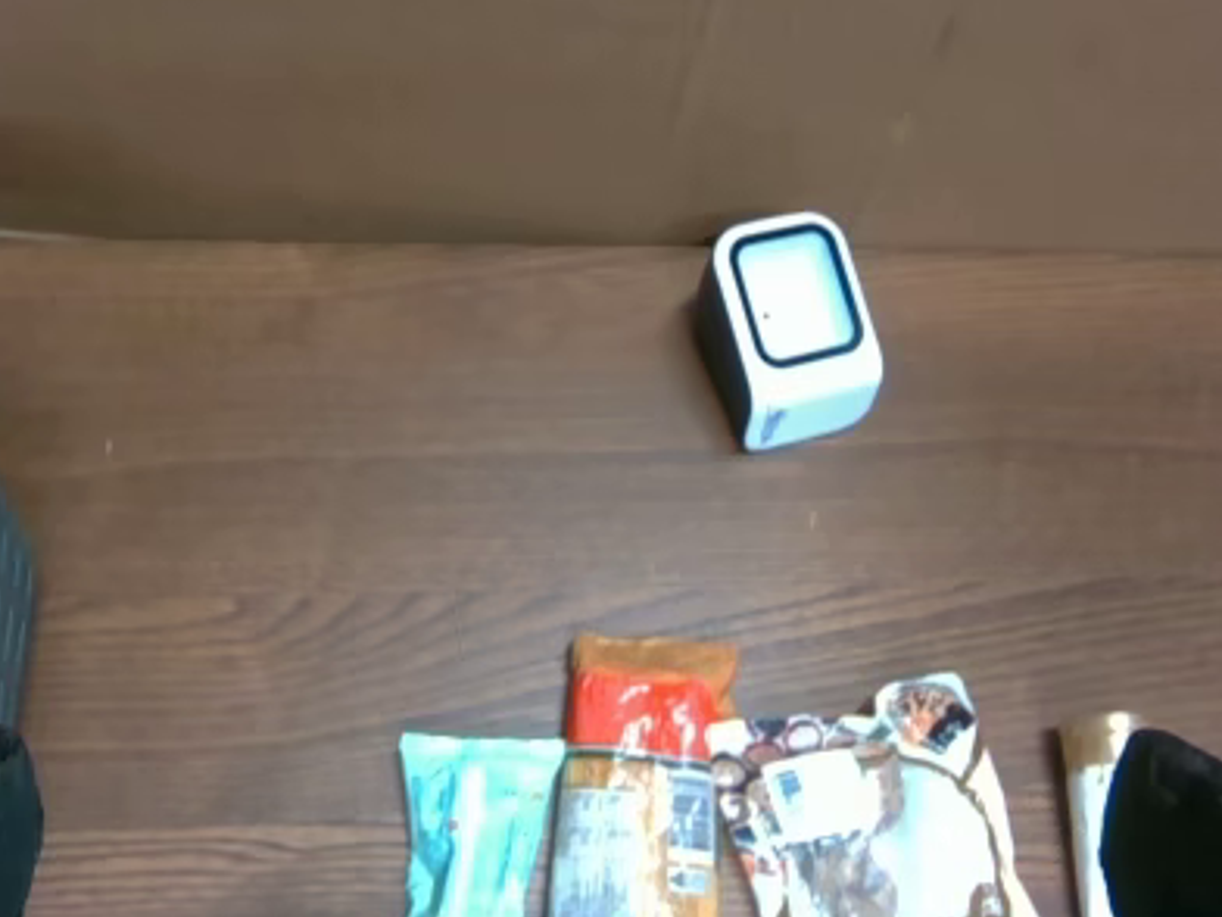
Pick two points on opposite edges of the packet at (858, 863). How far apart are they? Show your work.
True size: about 14.3 cm
Endpoints: (754, 898), (1006, 814)
Apparent size = sqrt((1006 - 754)^2 + (898 - 814)^2) = 266 px
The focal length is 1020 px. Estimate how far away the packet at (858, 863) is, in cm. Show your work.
Depth = focal length * true size / apparent size = 1020 * 14.3 / 266 = 54.8 cm
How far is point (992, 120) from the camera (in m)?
0.64
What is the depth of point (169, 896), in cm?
49.9
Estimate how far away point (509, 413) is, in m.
0.65
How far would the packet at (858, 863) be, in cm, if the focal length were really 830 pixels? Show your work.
Depth = focal length * true size / apparent size = 830 * 14.3 / 266 = 44.6 cm
